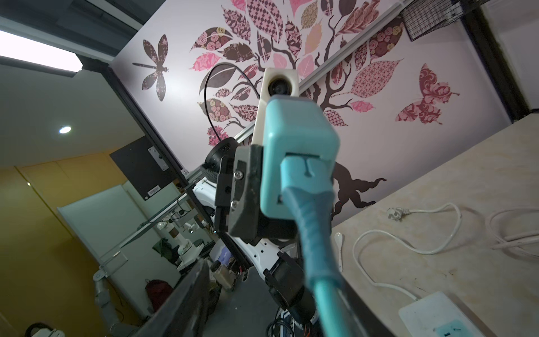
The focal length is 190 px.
(1) A crop window is centered on the teal plug block near (x=300, y=132). To re-center it on the white power strip near (x=433, y=317), which way should it slide, right or left?
Solution: right
(2) Starting at the white power strip near (x=433, y=317) and applying the offset to the teal plug block near (x=300, y=132) twice, on which side of the teal plug block near (x=300, y=132) do you land, left or right?
Solution: left
(3) Sorting by position in the frame with the lowest in the image listed first, which of the white power strip near (x=433, y=317) or the teal plug block near (x=300, y=132) comes first?
Solution: the white power strip
